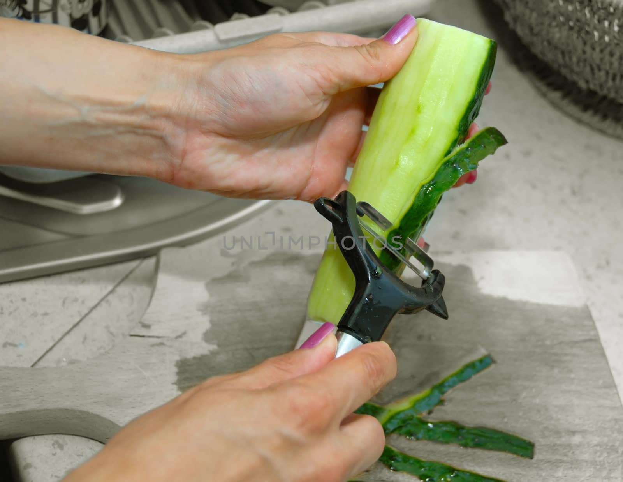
Q1. Give an estimate of the overall length of the cucumber peel strip at (443, 184).
1) 83 mm
2) 150 mm
A1. 1) 83 mm

Q2. Could you tell me the width of the cucumber at (414, 148)?
1) 51 mm
2) 34 mm
A2. 1) 51 mm

Q3. So how long's the cucumber at (414, 148)?
1) 153 mm
2) 256 mm
A3. 1) 153 mm

Q4. the depth at the cucumber at (414, 148)?
1) 421 mm
2) 264 mm
A4. 1) 421 mm

